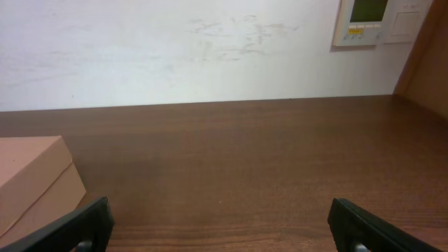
**State whether the container at pixel (31, 183) appears left or right of the gripper. Return JSON.**
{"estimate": "left"}

**How far ahead of the fingertips, in the direction they point, is the container at pixel (31, 183)? Answer in inches. No need to be exact. Return JSON.**
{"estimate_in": 5}

